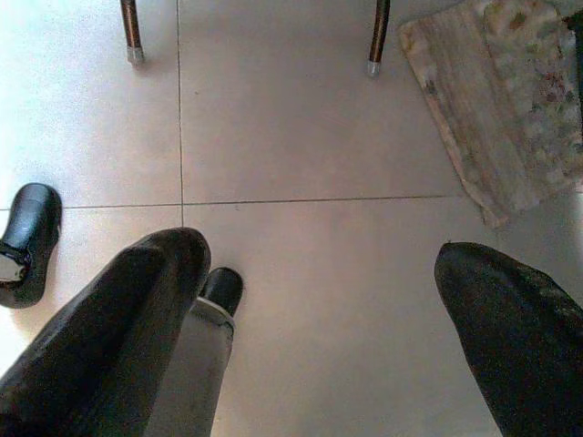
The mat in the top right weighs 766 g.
**Estimate how far from the lens the floor near (301,118) is.**
~64.6 centimeters

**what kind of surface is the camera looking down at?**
It's looking down at a pale tiled floor.

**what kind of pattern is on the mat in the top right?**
faded floral print

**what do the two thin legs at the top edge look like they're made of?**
They look like shiny brownish metal with clear or pale end caps.

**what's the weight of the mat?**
766 g

